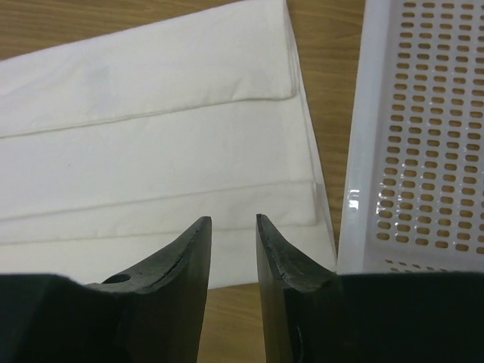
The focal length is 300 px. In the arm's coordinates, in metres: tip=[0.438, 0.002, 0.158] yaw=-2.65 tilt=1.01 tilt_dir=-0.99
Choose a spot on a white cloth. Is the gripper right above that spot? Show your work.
White cloth: at (138, 131)
Where the gripper would land: (258, 222)
Gap right in the picture ≈ -0.118 m
Gap up in the picture ≈ 0.091 m
Picture right, in the arm's axes = (cos(yaw), sin(yaw)) = (cos(-2.65), sin(-2.65)) = (-0.882, -0.472)
Picture up, in the arm's axes = (-sin(yaw), cos(yaw)) = (0.472, -0.882)
Move = gap right * picture right + gap up * picture up = -0.118 * (-0.882, -0.472) + 0.091 * (0.472, -0.882) = (0.147, -0.025) m
New position = tip + move = (0.438, 0.002) + (0.147, -0.025) = (0.585, -0.023) m
Length of the move = sqrt(0.147^2 + (-0.025)^2) = 0.149 m
Lined up (within 0.02 m)? 0.149 >= 0.02, so no
